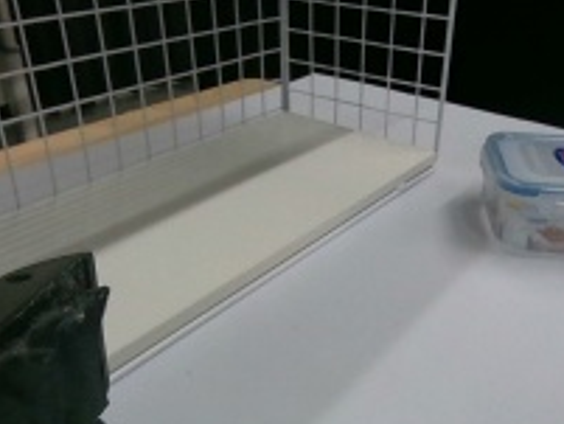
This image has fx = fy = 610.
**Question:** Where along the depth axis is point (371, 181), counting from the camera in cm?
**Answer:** 43.3 centimeters

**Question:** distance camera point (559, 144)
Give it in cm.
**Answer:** 39.3 centimeters

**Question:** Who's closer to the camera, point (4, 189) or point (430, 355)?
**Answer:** point (430, 355)

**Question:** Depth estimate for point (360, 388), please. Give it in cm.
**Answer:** 26.5 centimeters

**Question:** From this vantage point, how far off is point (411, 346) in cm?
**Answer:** 29.1 centimeters

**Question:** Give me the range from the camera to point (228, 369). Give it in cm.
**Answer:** 27.9 centimeters

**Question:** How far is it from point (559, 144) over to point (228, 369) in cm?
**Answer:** 26.5 centimeters

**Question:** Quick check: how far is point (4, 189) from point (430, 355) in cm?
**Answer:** 29.5 centimeters

